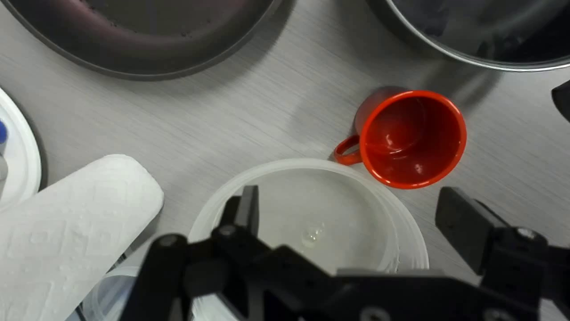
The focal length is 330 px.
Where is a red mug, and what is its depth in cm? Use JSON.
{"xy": [410, 138], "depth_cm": 35.7}
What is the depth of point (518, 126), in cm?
35.2
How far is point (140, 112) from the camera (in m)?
0.387
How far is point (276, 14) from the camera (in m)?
0.340
